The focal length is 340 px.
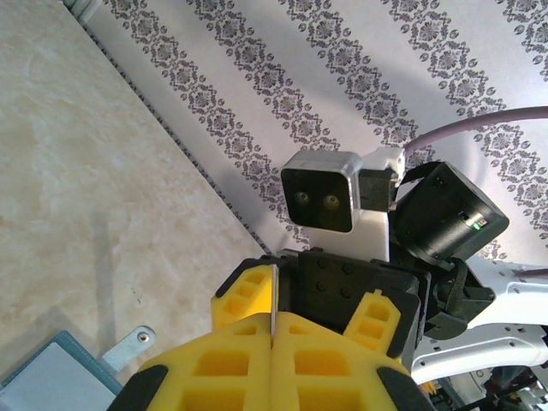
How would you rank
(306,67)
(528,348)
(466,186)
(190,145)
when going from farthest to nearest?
1. (190,145)
2. (306,67)
3. (528,348)
4. (466,186)

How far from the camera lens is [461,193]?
0.22 m

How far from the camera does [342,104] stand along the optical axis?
0.64 metres

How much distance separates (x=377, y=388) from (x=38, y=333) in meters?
0.31

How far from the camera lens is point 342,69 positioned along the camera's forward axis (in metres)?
0.62

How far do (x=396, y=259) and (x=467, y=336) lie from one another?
248 mm

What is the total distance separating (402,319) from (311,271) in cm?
6.7

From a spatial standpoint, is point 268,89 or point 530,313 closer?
point 530,313

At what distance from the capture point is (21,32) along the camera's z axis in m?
0.48

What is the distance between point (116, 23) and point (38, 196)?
0.50 meters

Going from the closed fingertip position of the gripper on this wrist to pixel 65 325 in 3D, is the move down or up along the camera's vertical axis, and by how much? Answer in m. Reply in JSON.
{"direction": "down", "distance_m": 0.070}

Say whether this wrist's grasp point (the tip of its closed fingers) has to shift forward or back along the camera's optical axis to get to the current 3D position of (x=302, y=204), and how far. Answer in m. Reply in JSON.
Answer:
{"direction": "forward", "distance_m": 0.100}

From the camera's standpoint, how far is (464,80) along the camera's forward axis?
59.0cm

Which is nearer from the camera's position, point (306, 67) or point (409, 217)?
point (409, 217)

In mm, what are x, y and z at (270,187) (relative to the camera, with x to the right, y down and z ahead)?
(4, -46, 725)

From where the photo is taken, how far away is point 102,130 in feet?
1.62

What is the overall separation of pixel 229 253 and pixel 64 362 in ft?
1.07

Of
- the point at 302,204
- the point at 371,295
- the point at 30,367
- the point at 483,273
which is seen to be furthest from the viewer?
the point at 483,273

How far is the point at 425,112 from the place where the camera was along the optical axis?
2.031 ft

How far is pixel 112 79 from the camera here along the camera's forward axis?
0.60 meters

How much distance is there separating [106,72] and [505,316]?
0.69 meters

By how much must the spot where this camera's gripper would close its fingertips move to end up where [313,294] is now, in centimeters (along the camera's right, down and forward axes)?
(2.7, 2.0, 11.6)

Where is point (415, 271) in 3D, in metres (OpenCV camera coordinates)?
(0.084, 0.036, 0.191)

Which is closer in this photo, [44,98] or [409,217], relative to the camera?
[409,217]

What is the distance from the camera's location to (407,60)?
0.60m

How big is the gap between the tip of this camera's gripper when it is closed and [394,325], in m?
0.08

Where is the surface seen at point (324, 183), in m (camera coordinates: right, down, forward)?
(0.029, -0.013, 0.179)
